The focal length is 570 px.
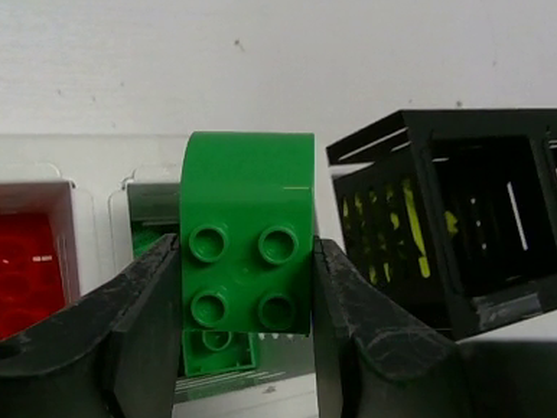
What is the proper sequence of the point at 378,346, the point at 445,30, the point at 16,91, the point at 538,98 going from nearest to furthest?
1. the point at 378,346
2. the point at 16,91
3. the point at 445,30
4. the point at 538,98

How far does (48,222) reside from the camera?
0.217 m

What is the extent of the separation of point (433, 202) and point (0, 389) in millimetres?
231

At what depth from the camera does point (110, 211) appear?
183 millimetres

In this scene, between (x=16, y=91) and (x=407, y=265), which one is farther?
(x=16, y=91)

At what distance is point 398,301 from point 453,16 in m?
0.323

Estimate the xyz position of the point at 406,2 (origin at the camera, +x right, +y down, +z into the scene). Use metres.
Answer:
(0.108, -0.175, 0.473)

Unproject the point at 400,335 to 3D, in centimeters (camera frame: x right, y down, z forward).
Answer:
(1.8, 1.8, 8.3)

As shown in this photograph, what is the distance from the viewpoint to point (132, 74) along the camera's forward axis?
1.107 feet

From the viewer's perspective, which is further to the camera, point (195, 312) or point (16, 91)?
point (16, 91)

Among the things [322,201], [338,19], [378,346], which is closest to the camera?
[378,346]

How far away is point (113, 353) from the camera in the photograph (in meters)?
0.079

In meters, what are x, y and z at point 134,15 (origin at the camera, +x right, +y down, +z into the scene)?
(-0.089, -0.121, 0.346)

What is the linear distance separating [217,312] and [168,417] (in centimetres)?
2.7

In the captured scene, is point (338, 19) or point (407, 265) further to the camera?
point (338, 19)

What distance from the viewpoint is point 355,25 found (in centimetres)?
43.8

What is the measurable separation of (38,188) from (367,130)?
0.163 m

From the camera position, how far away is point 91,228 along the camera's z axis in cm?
17.9

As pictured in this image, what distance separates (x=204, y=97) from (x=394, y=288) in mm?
170

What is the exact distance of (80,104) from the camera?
12.51 inches

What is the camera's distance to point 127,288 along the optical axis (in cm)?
10.4

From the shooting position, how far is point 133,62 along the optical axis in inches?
13.37

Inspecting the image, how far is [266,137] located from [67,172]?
7.5 cm
